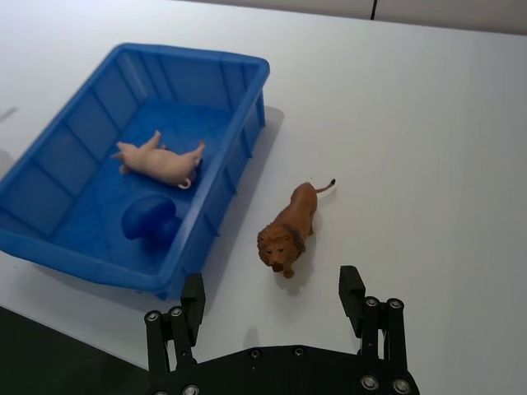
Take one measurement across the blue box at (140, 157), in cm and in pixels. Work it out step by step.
Physical size ≈ 18.2 cm
Opposite edges: (51, 121), (233, 196)
Apparent size = √((233 - 51)² + (196 - 121)²) = 197 px
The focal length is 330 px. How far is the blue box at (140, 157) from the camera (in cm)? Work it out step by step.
Depth = focal length · physical size / apparent size = 330 · 18.2 / 197 = 30.5 cm
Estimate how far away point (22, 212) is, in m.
0.28
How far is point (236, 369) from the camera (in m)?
0.11
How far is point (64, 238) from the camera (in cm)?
31.0
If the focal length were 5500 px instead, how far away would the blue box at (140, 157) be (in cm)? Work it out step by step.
Depth = focal length · physical size / apparent size = 5500 · 18.2 / 197 = 508.1 cm
